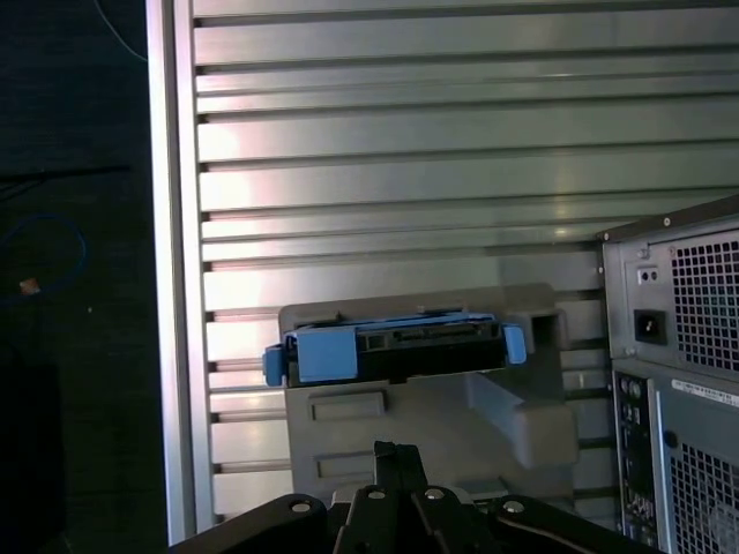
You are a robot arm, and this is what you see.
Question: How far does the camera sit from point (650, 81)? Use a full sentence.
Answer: Point (650, 81) sits 372 millimetres from the camera.

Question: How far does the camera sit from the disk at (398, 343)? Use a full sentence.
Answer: The disk at (398, 343) sits 208 millimetres from the camera.

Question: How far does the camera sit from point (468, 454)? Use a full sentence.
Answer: Point (468, 454) sits 354 millimetres from the camera.

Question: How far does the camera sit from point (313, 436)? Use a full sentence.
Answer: Point (313, 436) sits 350 millimetres from the camera.

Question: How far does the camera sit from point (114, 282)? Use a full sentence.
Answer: Point (114, 282) sits 1188 millimetres from the camera.

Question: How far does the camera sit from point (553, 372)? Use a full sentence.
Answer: Point (553, 372) sits 359 millimetres from the camera.

